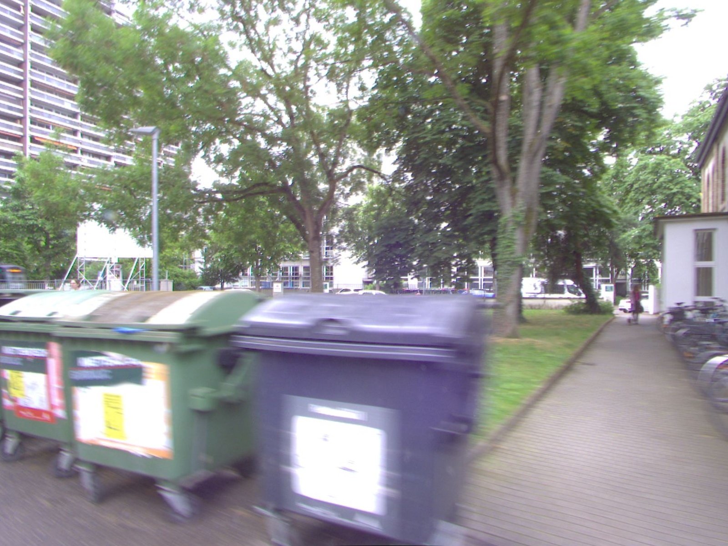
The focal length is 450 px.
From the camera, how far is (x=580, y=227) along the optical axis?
19676mm

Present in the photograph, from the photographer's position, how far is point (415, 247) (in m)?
21.2

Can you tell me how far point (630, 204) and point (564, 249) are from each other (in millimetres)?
12294

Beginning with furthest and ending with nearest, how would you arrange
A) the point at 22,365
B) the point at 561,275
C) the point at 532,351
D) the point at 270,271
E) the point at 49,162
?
the point at 270,271
the point at 561,275
the point at 49,162
the point at 532,351
the point at 22,365

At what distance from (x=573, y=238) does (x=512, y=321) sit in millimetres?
11104

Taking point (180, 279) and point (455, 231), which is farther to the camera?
point (180, 279)

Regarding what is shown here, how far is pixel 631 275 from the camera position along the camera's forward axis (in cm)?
4653

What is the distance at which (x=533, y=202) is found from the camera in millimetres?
11222

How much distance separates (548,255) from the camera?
20.6 meters

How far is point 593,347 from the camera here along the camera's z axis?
11.5m

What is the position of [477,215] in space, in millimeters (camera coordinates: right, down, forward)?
(3958, -1904, 15327)

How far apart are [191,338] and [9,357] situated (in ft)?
7.31

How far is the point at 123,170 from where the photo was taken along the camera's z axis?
1230 centimetres

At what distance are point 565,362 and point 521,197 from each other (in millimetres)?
3997

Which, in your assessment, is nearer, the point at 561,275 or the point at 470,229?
the point at 470,229

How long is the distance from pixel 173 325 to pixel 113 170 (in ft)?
36.3

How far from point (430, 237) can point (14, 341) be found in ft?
47.1

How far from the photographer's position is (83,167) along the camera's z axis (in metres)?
13.8

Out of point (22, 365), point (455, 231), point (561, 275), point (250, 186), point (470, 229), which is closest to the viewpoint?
point (22, 365)

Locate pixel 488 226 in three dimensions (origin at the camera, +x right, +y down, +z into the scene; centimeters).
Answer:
(419, -148, 1473)

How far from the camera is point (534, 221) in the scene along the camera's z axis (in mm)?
11122

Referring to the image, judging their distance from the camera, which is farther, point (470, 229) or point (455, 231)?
point (470, 229)

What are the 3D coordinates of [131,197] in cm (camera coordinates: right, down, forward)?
(-667, -209, 1330)
